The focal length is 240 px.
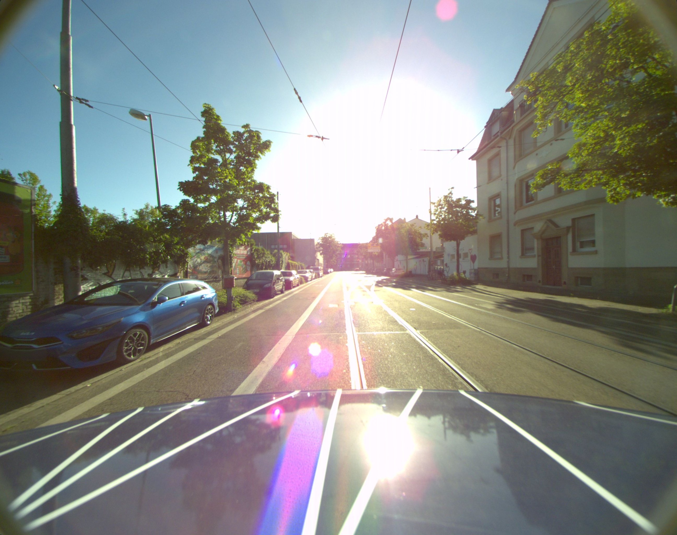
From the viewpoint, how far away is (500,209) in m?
20.7

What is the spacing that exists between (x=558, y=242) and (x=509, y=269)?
416cm

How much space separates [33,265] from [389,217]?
4216cm

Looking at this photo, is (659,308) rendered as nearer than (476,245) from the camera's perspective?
Yes

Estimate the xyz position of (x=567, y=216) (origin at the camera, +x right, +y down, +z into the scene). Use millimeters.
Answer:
(11827, -2759, 12375)

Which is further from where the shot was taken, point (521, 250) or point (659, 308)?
point (521, 250)

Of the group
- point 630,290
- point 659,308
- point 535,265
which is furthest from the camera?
point 535,265

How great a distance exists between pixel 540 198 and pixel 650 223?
5.07m

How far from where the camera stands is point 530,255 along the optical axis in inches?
602

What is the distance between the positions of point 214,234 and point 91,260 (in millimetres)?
3416

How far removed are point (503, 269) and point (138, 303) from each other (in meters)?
21.2

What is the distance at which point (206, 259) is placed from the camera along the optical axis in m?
13.4

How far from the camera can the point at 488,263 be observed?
65.3ft

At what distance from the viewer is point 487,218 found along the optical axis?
65.4 ft

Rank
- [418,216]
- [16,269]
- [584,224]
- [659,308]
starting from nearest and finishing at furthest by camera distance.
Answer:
[16,269] < [659,308] < [584,224] < [418,216]

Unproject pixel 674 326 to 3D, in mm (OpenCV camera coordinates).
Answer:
(8779, 1477, 6236)

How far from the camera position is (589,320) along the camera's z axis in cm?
750

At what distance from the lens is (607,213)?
420 inches

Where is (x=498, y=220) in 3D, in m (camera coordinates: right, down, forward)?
(12.28, -3.84, 18.45)

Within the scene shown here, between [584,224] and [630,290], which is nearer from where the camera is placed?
[630,290]

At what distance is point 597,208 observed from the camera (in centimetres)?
1089

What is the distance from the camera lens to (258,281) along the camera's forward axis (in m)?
13.3

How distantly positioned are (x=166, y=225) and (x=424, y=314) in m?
10.1
